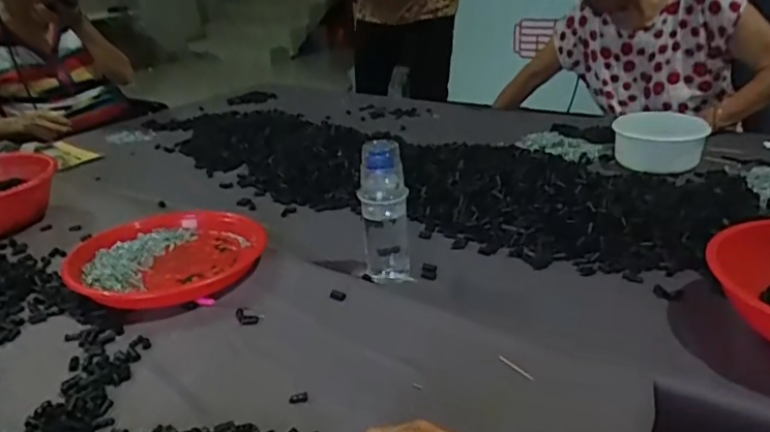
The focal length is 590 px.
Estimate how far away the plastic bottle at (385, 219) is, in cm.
76.3
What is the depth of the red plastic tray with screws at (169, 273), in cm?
78.6
